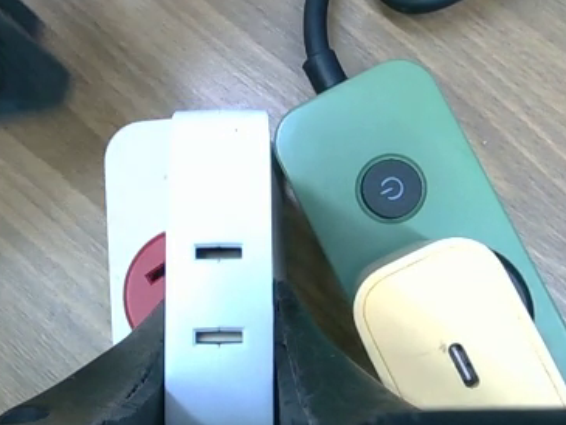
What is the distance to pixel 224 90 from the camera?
0.194 m

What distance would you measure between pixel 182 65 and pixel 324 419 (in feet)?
0.486

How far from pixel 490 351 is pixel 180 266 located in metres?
0.056

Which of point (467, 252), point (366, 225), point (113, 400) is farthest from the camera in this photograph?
point (366, 225)

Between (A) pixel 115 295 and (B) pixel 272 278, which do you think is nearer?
(B) pixel 272 278

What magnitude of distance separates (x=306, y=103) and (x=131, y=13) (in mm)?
76

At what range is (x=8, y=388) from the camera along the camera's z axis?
0.639 ft

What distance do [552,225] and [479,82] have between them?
0.155ft

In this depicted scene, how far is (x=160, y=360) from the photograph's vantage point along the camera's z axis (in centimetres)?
9.9

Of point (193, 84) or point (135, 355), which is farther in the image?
point (193, 84)

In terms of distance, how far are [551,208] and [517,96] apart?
3.5 centimetres

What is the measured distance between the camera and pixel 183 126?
0.319 feet

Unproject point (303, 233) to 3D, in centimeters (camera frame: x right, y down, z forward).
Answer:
(0.6, 0.6, 18.8)

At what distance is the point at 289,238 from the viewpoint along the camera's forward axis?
0.618 ft

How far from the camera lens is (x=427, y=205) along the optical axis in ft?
0.516

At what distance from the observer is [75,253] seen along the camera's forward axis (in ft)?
0.640

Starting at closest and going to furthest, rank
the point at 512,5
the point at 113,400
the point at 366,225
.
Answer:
the point at 113,400 < the point at 366,225 < the point at 512,5

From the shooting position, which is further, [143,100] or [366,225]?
[143,100]

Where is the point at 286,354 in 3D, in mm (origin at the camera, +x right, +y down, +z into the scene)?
(0, 23, 101)

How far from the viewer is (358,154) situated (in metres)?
0.160

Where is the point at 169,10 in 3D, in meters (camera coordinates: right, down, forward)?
(-0.037, -0.066, 0.197)

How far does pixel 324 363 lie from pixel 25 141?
147 millimetres

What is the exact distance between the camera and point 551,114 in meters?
0.185
